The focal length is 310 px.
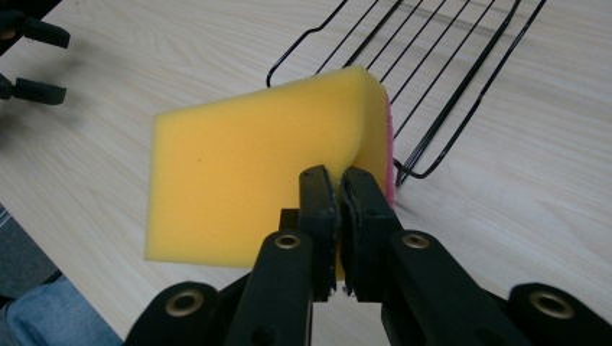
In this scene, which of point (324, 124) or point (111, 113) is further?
point (111, 113)

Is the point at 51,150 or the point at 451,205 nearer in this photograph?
the point at 451,205

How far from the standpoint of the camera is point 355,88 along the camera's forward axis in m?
0.120

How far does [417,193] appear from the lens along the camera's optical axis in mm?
246

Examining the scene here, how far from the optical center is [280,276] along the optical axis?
6.1cm

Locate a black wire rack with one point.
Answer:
(435, 80)

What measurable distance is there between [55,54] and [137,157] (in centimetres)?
24.8

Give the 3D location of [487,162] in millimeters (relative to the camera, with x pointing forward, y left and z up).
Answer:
(245, -143, 8)

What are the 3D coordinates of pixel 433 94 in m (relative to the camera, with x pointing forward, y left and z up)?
(0.279, -0.114, 0.070)

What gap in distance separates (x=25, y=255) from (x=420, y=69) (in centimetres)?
140.6

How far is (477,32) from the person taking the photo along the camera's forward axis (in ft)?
0.973

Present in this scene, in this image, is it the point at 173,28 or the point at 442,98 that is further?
the point at 173,28

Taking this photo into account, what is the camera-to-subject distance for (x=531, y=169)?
0.236 meters

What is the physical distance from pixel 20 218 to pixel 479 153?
17.51 inches

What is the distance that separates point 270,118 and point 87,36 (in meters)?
0.442

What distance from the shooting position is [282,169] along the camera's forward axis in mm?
123

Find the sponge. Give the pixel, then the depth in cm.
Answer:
(261, 173), 12.8 cm

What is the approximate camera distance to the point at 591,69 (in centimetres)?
25.9

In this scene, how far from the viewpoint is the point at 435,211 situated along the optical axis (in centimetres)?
23.8
